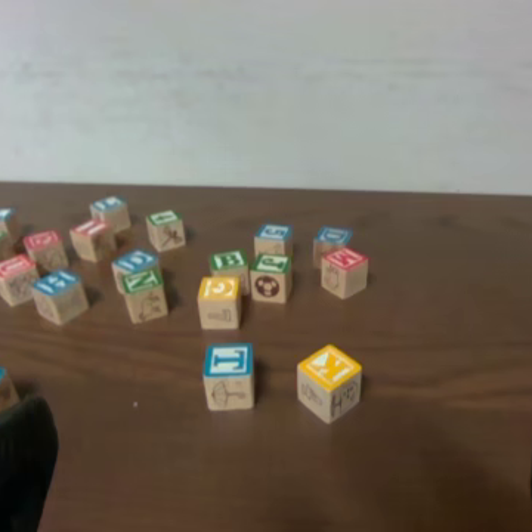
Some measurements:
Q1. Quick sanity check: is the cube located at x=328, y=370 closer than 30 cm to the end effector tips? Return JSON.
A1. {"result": true}

